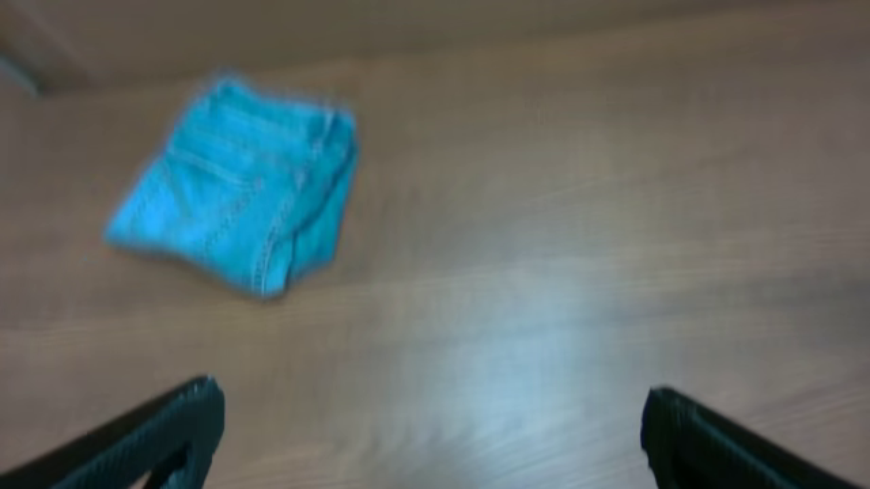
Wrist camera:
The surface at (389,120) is 0.0 centimetres above the table.
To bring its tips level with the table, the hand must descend 37.2 centimetres.
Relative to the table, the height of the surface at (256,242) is 5.9 centimetres.
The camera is 47.2 centimetres above the table.
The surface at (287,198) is 6.1 centimetres above the table.
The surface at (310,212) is 4.2 centimetres above the table.
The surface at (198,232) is 5.7 centimetres above the table.
